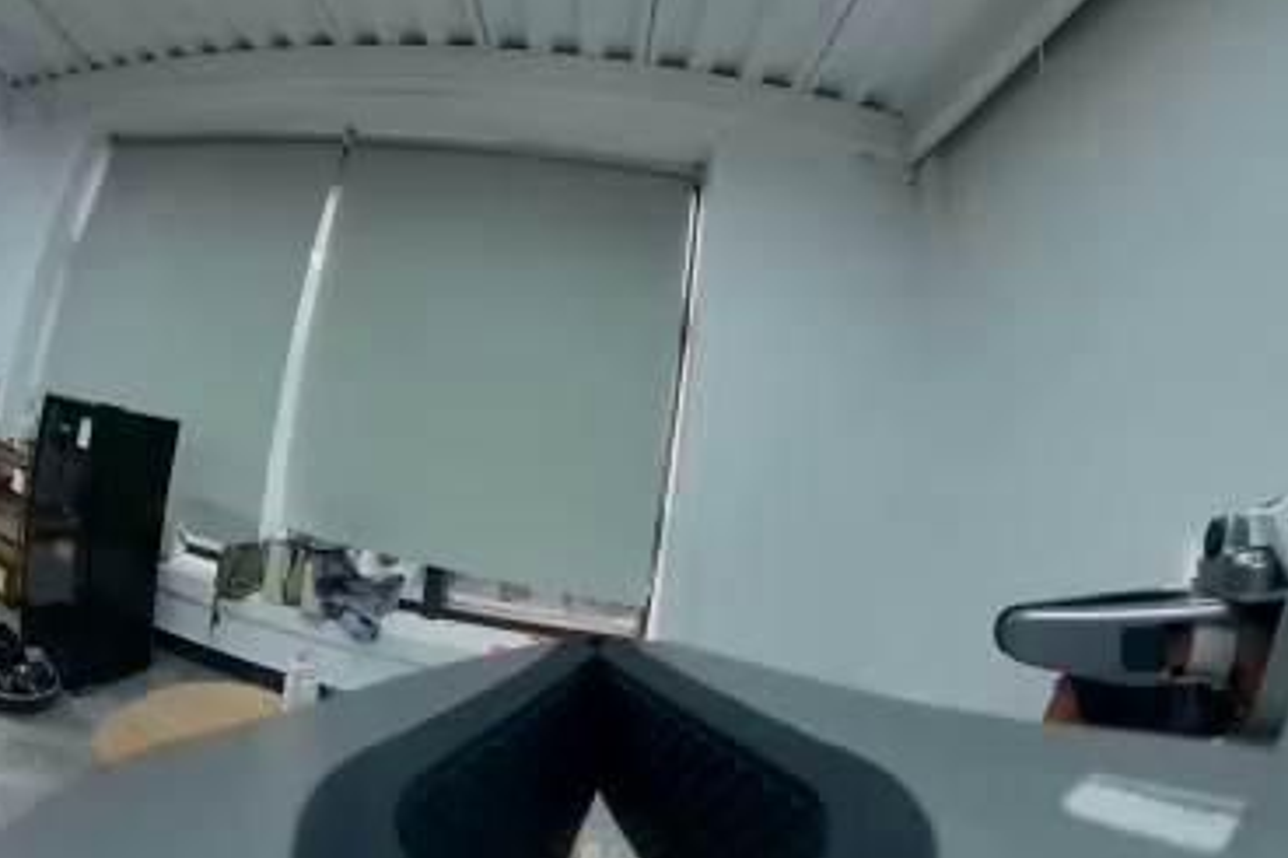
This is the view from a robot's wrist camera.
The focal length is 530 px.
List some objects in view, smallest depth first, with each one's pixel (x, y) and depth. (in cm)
round wooden stool: [176, 712], 88.0 cm
grey roller blind: [491, 351], 228.1 cm
grey roller blind: [183, 285], 236.0 cm

